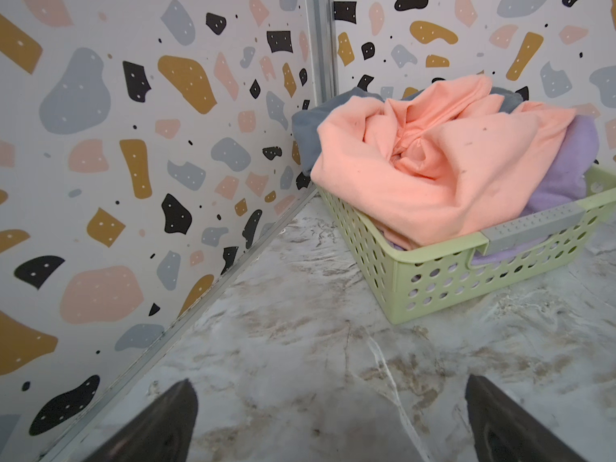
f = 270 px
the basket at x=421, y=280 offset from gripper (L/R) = Right by 65 mm
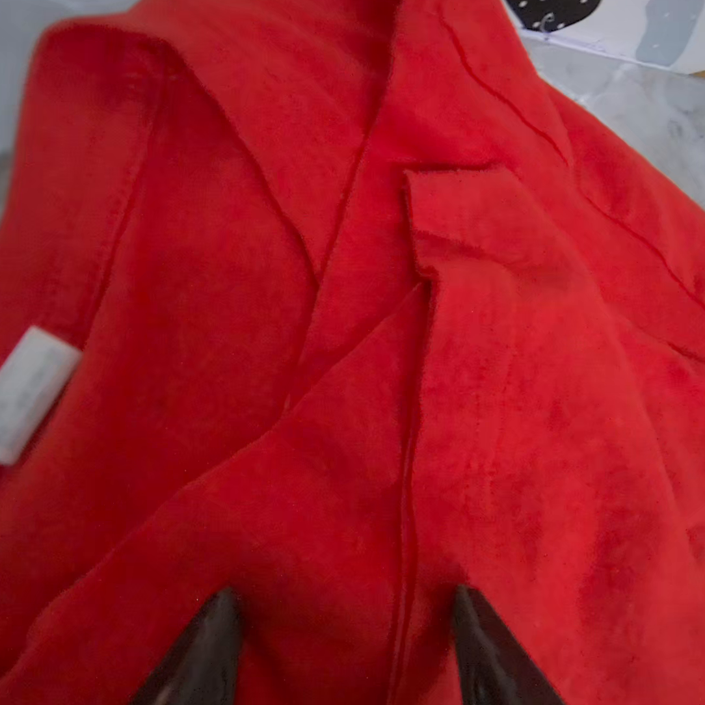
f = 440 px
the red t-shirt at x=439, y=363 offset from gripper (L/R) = Right by 24 mm
